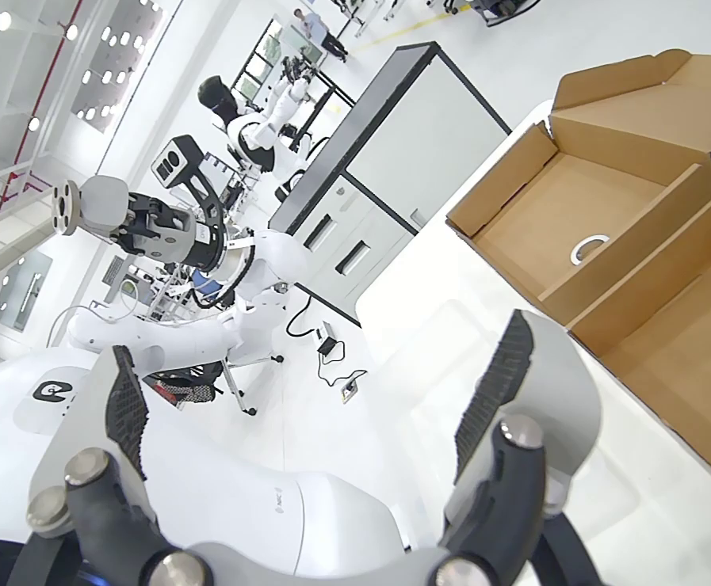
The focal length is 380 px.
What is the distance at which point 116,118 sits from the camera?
18.234 feet

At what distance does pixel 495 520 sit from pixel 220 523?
1.410 ft

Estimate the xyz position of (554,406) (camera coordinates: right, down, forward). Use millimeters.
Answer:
(41, 24, 80)

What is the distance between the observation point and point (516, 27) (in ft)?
9.326

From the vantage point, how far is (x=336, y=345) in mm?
2519

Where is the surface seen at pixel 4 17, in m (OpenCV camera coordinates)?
(-4.069, -3.238, 4.070)

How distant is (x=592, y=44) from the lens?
2.050m

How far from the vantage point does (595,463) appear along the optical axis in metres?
0.378

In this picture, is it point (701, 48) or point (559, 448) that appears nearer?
point (559, 448)

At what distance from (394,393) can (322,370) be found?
1924 mm

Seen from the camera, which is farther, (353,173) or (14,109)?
(14,109)

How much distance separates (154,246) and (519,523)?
456 millimetres

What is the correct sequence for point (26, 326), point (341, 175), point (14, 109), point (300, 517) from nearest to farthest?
1. point (300, 517)
2. point (341, 175)
3. point (14, 109)
4. point (26, 326)

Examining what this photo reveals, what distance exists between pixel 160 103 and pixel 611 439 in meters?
6.549

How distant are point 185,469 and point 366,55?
5.216m

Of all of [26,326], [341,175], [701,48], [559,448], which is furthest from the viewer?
[26,326]

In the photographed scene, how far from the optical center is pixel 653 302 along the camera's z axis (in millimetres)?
412

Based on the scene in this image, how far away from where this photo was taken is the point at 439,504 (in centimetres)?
48.0

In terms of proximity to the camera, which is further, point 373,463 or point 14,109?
point 14,109

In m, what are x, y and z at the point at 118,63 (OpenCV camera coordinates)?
(-3.370, -3.245, 5.259)

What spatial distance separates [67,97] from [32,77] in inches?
18.40

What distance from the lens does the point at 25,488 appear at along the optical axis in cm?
27.6

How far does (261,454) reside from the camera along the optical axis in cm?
279.9
